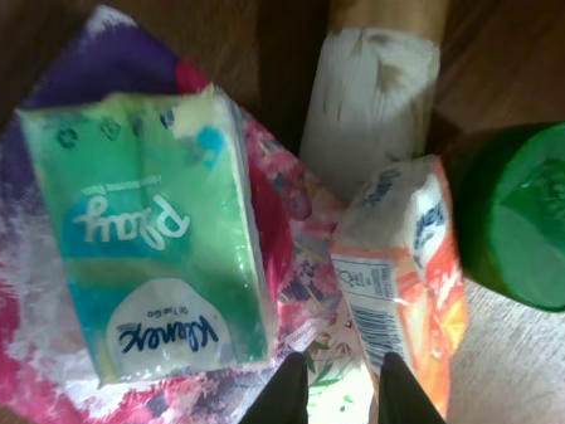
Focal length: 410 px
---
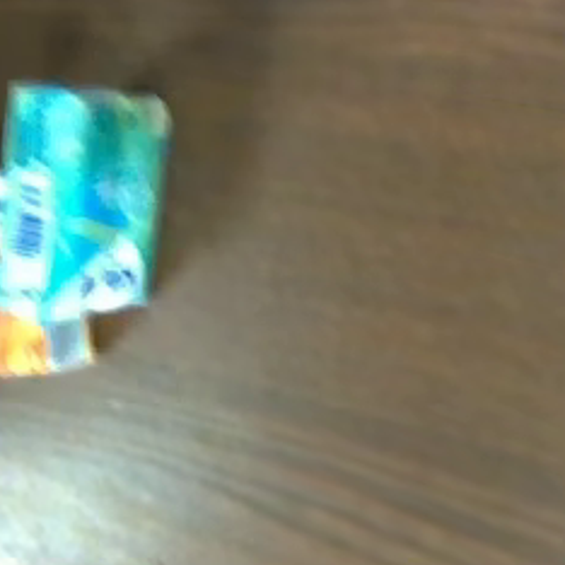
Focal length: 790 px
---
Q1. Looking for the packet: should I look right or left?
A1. left

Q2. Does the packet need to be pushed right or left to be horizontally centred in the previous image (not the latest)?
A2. right

